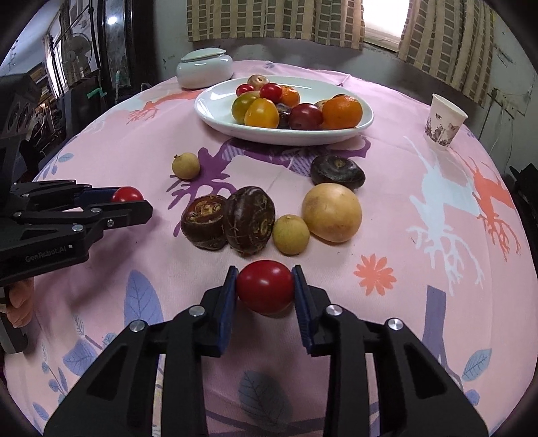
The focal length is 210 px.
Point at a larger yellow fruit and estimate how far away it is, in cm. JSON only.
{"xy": [331, 208], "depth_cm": 13.3}
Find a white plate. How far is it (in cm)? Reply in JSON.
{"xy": [214, 104], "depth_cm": 27.9}
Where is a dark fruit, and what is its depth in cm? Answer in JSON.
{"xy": [202, 228], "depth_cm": 13.1}
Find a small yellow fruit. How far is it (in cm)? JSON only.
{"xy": [185, 166], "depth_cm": 17.7}
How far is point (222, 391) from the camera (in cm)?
8.5
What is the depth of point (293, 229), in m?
0.132
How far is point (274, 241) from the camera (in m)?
0.135
